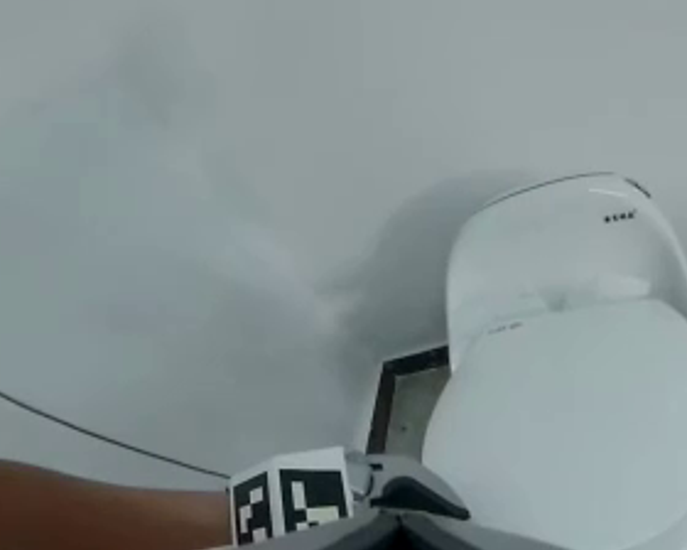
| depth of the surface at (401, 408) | 47.2 inches |
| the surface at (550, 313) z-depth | 22.1 inches |
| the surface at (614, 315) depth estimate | 18.7 inches |
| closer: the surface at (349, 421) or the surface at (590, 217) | the surface at (590, 217) |
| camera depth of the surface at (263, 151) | 34.3 inches |
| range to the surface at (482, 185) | 31.4 inches |
